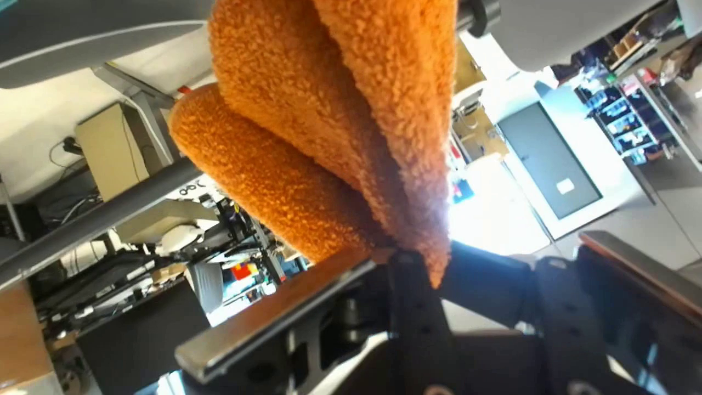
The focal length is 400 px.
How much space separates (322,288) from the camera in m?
0.105

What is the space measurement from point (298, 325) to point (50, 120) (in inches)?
72.14

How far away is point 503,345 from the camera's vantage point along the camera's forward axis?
88mm

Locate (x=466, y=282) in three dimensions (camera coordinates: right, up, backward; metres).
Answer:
(0.038, -0.027, -0.133)

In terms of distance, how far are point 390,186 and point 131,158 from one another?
172.2cm

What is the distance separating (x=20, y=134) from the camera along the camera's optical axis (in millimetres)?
1500

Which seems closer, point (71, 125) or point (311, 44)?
point (311, 44)

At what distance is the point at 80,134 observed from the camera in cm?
163.8

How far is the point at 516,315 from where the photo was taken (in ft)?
0.415

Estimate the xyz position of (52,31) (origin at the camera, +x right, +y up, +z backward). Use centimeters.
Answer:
(-35.2, 19.8, -47.5)

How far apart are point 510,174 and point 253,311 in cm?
554.0

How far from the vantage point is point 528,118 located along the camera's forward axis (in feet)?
17.364

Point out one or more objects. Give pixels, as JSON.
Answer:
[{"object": "orange towel", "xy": [339, 121]}]

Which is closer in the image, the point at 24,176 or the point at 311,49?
the point at 311,49

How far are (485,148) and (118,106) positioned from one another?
3.638m

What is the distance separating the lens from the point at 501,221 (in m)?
5.158

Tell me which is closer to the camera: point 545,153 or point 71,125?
point 71,125

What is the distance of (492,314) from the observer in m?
0.130
